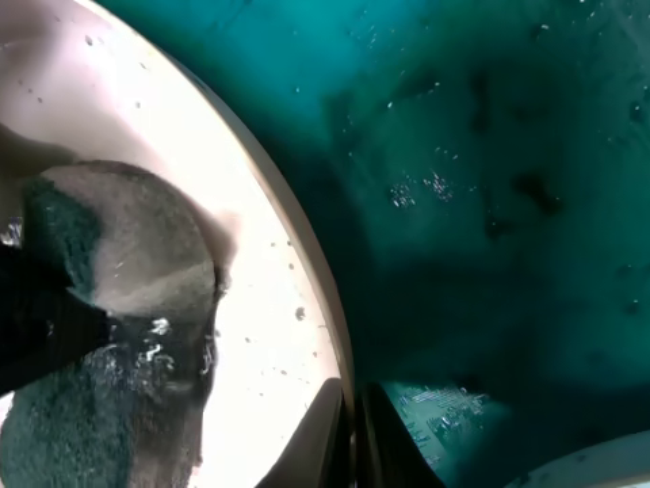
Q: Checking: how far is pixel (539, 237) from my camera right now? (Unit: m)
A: 0.08
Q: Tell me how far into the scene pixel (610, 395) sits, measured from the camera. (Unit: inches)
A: 3
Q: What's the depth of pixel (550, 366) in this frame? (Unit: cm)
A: 8
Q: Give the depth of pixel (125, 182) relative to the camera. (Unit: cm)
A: 11
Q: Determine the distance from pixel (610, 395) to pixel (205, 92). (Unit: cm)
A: 10
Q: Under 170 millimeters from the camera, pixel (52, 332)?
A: yes
